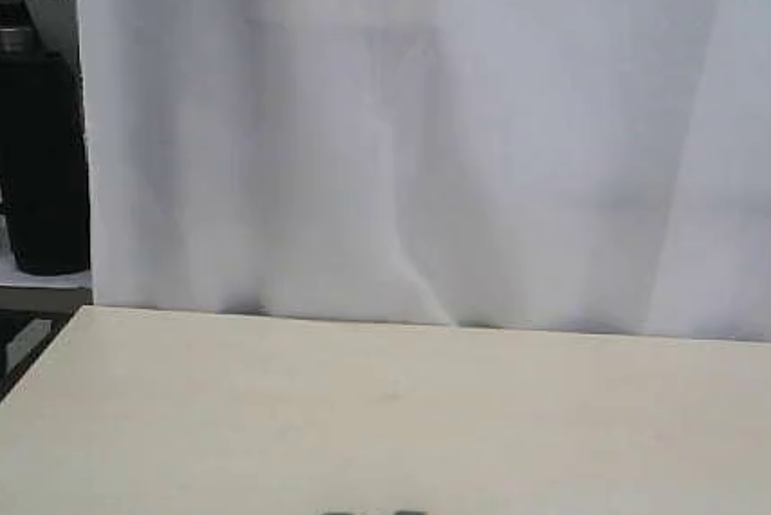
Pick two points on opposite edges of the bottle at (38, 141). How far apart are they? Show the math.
Physical span ≈ 22.5 cm
Edges: (20, 26), (60, 274)
Span in pixels = √((60 − 20)² + (274 − 26)²) = 251 px
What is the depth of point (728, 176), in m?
0.63
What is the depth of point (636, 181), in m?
0.64
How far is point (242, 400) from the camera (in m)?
0.59
